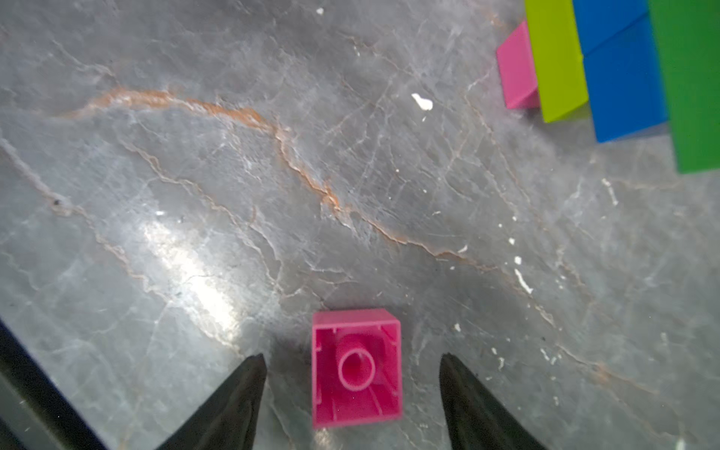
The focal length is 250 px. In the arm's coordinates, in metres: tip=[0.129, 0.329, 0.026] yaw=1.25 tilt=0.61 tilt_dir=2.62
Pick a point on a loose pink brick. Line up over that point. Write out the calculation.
Loose pink brick: pixel (357, 369)
Where the gripper would land: (354, 368)
Gap right in the image ~ 0.001 m
Gap up in the image ~ 0.001 m
Image right, in the arm's axes = (cos(yaw), sin(yaw)) = (cos(1.25), sin(1.25)) = (0.315, 0.949)
Image up, in the arm's axes = (-sin(yaw), cos(yaw)) = (-0.949, 0.315)
Move = gap right * image right + gap up * image up = 0.001 * (0.315, 0.949) + 0.001 * (-0.949, 0.315) = (-0.001, 0.001) m
Target = tip + move = (0.129, 0.329) + (-0.001, 0.001) = (0.128, 0.330) m
Distance to move = sqrt((-0.001)**2 + 0.001**2) = 0.001 m
Lined up already (within 0.02 m)? 0.001 < 0.02, so yes
